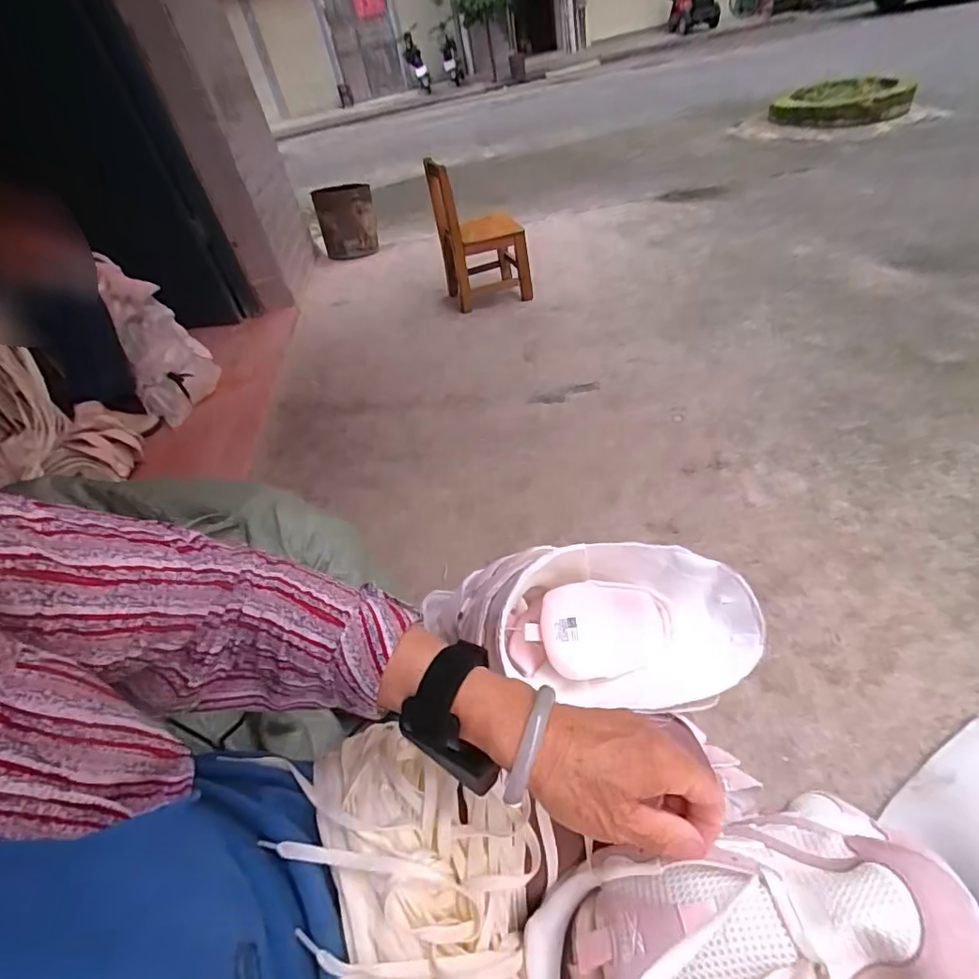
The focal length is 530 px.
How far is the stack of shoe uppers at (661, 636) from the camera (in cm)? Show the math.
Edges: (427, 626), (765, 626)
True size: about 30.2 cm
Size in the image = 765 - 427 = 338 px
Distance = focal length * true size / size in the image = 530 * 30.2 / 338 = 47.4 cm
